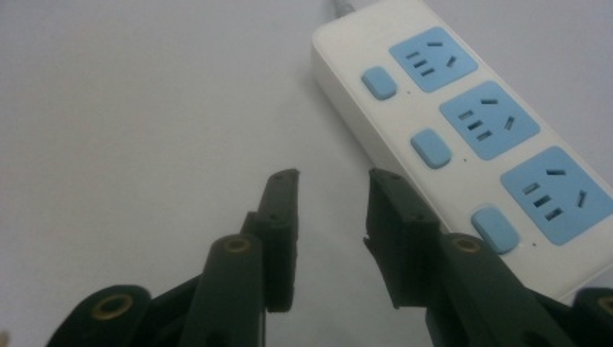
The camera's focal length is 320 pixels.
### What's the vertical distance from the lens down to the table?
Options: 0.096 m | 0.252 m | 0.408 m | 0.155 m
0.155 m

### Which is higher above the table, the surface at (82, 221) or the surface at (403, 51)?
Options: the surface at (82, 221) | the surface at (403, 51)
the surface at (403, 51)

